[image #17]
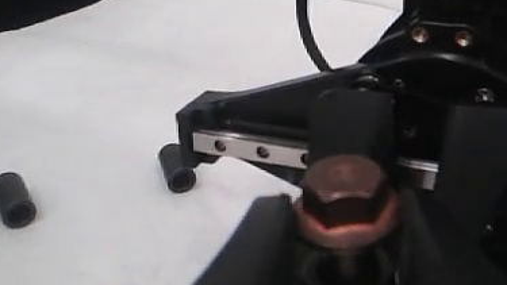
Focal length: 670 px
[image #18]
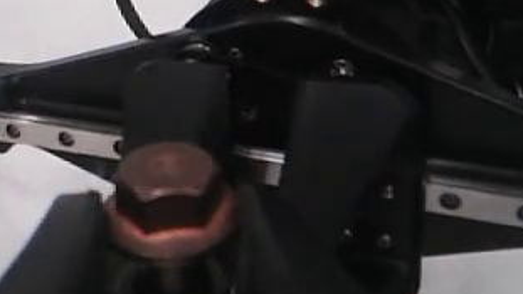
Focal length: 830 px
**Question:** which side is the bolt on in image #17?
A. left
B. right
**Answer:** B. right

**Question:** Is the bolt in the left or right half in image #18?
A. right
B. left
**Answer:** B. left

